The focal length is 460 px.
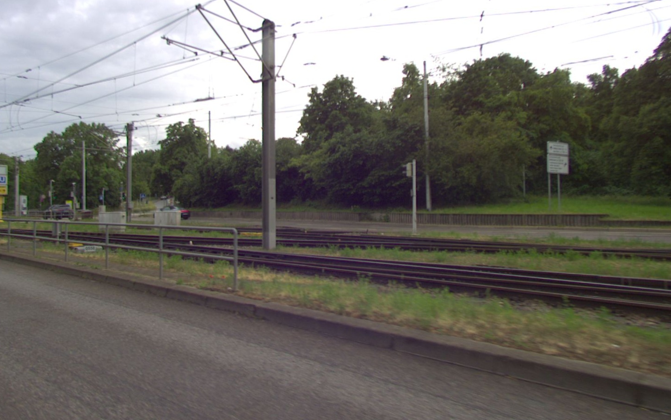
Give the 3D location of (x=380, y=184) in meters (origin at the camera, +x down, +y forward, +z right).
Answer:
(-1.86, 33.94, 3.22)

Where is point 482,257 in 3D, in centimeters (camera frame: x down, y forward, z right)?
(126, 1308, 401)

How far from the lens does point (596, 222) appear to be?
24.6 metres

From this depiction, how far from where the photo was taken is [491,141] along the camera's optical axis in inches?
1190

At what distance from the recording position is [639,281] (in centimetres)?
853

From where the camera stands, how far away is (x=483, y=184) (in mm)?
32489

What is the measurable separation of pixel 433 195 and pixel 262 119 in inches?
855

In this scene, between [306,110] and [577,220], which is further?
[306,110]

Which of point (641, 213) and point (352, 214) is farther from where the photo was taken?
point (352, 214)

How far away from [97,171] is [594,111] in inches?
2807

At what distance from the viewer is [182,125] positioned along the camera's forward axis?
2399 inches

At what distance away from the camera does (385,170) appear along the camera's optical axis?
34205mm

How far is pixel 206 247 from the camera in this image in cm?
1683

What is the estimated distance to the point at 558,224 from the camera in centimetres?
2576

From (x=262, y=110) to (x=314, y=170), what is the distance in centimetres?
2199

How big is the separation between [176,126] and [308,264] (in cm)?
5483

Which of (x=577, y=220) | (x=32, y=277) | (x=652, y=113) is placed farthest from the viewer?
(x=652, y=113)

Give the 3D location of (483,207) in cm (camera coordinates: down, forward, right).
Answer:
(-22, 3255, 1012)

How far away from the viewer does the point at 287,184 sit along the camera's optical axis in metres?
40.1

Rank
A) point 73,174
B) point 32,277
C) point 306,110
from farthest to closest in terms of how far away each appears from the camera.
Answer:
point 73,174
point 306,110
point 32,277

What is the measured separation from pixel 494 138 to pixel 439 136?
4.09m

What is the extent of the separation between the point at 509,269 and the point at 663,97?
964 inches

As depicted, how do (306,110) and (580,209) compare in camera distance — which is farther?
(306,110)
